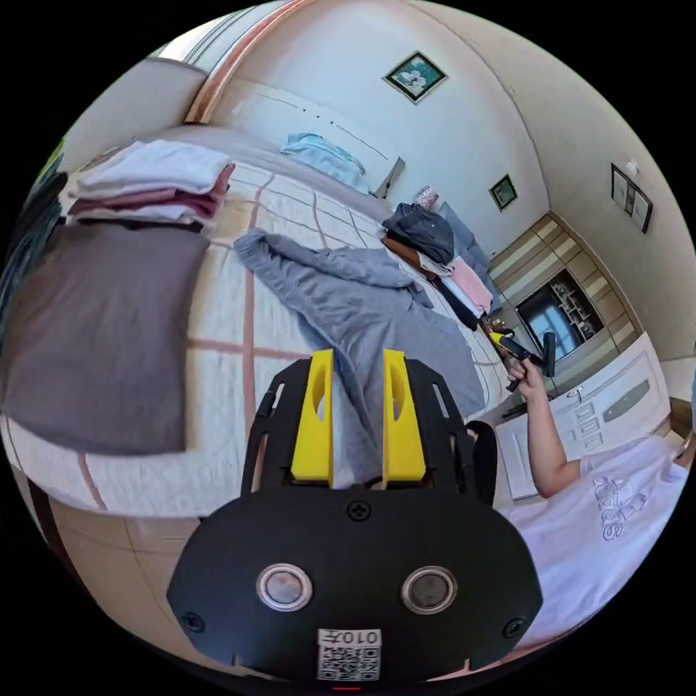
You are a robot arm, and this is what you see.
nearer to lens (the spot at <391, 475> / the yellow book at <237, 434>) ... Not in this picture.
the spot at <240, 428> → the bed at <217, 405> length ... 0.033 m.
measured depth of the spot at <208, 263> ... 0.248 m.
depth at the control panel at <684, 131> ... Not in view.
